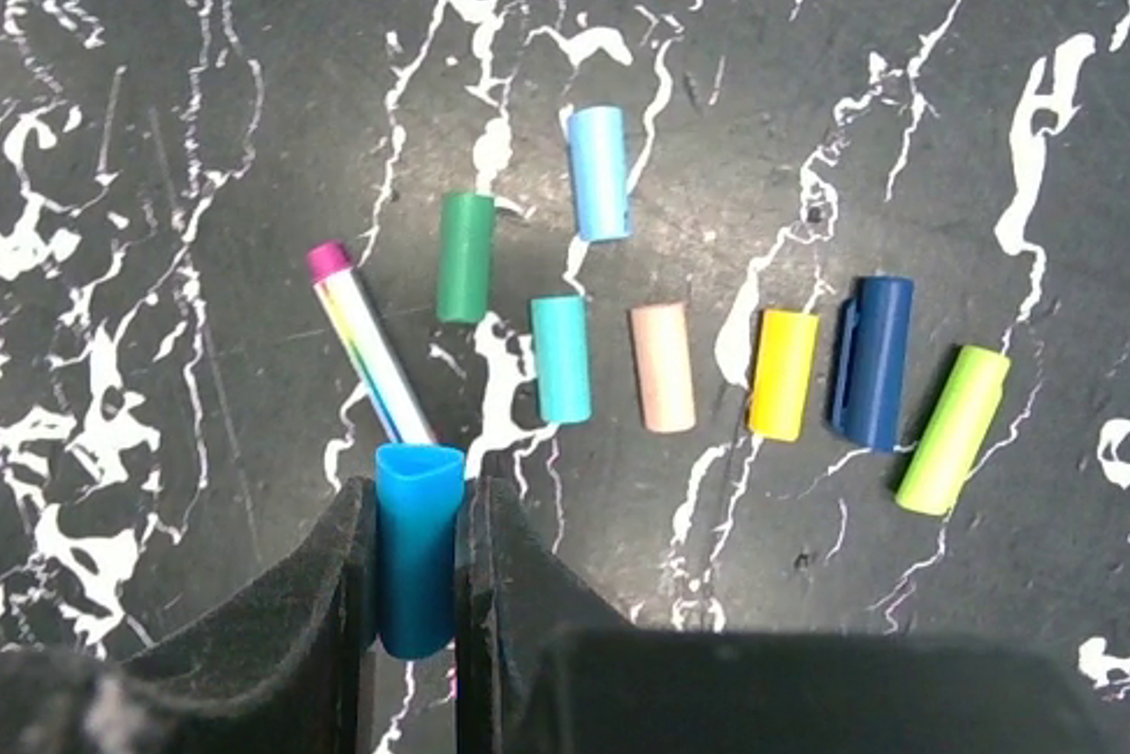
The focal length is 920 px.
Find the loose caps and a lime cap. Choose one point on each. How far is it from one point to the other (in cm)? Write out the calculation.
Loose caps: pixel (662, 367), depth ~ 21.8 cm
Lime cap: pixel (952, 430), depth ~ 21.6 cm
Offset in the image plane ~ 7.1 cm
Depth offset = 21.8 - 21.6 = 0.2 cm
Straight-line distance = sqrt(offset in the image plane**2 + depth offset**2) = sqrt(7.1**2 + 0.2**2) = 7.1 cm
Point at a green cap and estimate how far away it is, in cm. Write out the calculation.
Position in the image: (469, 254)
Opposite edges: (459, 324), (469, 192)
Size in pixels = sqrt((469 - 459)**2 + (324 - 192)**2) = 132 px
Actual size ~ 3.1 cm
Depth = focal length * actual size / size in pixels = 920 * 3.1 / 132 = 21.6 cm
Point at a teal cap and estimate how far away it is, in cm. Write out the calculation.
Position in the image: (562, 356)
Opposite edges: (557, 298), (564, 425)
Size in pixels = sqrt((564 - 557)**2 + (425 - 298)**2) = 127 px
Actual size ~ 3.1 cm
Depth = focal length * actual size / size in pixels = 920 * 3.1 / 127 = 22.5 cm
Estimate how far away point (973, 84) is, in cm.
21.4
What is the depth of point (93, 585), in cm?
23.9
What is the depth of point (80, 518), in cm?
23.7
